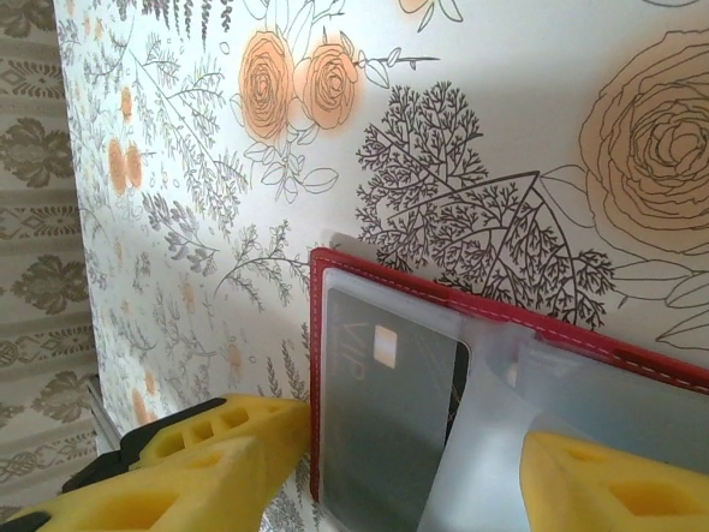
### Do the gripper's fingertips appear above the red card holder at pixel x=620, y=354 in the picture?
No.

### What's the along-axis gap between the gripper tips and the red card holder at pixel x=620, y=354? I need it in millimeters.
9 mm.

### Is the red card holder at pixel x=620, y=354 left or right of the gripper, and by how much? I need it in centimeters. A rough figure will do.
5 cm right.

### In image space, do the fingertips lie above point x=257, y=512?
Yes.

